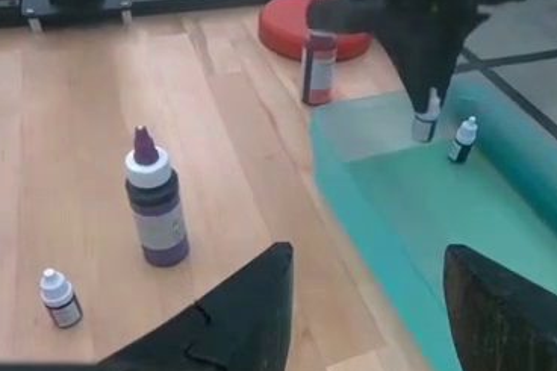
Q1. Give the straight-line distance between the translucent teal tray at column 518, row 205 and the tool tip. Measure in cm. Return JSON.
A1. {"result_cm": 38.4}

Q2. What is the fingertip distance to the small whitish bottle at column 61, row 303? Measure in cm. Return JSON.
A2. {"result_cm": 27.8}

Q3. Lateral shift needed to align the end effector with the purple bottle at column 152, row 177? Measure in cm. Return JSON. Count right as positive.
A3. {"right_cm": -12.0}

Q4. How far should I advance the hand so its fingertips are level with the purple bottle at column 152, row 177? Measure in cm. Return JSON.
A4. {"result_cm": 20.2}

